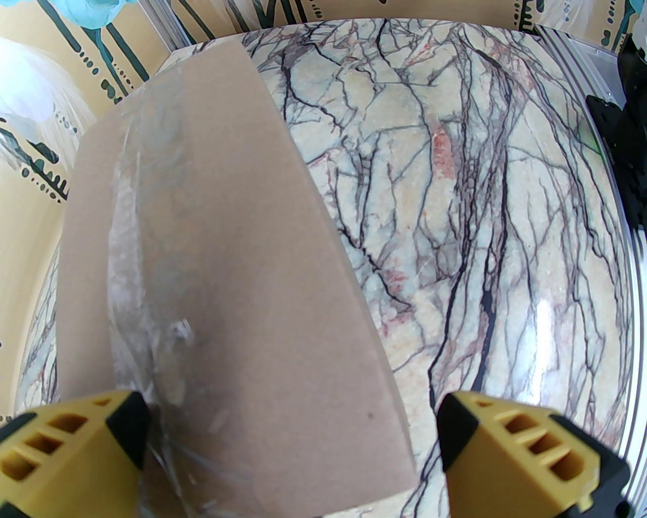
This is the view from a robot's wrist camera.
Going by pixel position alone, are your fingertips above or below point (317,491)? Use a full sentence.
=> In the image, the fingertips are above point (317,491).
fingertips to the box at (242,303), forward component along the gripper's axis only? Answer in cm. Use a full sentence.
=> Moving straight along its axis, the tool tip reaches the level of the box at (242,303) after 1.7 cm.
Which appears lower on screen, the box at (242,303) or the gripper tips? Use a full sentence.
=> In the picture, the gripper tips appear lower than the box at (242,303).
